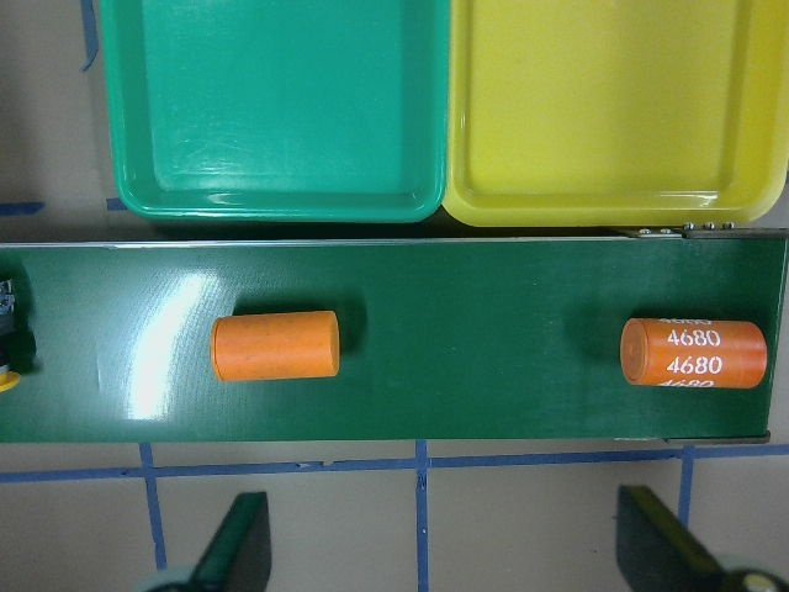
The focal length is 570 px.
- the plain orange cylinder seen at [289, 344] width: 2 inches
- the plain orange cylinder seen at [289, 344] long side: 3 inches
